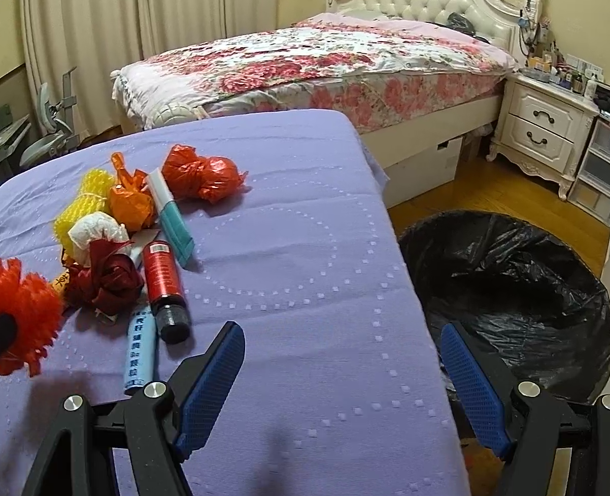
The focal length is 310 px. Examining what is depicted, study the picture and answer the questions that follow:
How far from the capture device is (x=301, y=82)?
26.77 inches

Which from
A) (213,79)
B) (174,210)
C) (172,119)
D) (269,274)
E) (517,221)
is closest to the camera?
(269,274)

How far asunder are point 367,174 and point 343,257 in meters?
0.115

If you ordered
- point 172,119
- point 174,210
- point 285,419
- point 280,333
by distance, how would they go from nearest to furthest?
1. point 285,419
2. point 280,333
3. point 174,210
4. point 172,119

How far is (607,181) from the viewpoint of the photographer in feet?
3.322

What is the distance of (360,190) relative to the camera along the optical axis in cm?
26.3

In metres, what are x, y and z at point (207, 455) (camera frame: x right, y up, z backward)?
(-0.050, -0.098, -0.121)

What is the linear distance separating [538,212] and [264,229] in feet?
4.921

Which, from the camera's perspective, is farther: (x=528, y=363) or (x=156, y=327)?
(x=528, y=363)

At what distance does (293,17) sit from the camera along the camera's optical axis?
2.666 meters

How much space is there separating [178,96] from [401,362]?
2.116 ft

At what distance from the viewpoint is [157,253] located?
19.4 centimetres

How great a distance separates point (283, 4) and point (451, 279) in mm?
3381

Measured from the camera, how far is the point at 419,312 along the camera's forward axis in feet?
0.565

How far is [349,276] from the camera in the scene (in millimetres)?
194

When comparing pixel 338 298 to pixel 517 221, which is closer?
pixel 338 298

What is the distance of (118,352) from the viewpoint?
0.537 feet

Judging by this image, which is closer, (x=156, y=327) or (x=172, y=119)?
(x=156, y=327)

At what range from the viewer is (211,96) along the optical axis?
588 millimetres

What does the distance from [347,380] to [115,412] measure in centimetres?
11.0

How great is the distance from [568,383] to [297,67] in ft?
2.701

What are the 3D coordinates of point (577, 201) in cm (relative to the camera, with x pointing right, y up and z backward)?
(146.0, 25.5, -120.6)

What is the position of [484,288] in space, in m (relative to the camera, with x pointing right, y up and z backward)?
(0.224, -0.052, -0.346)
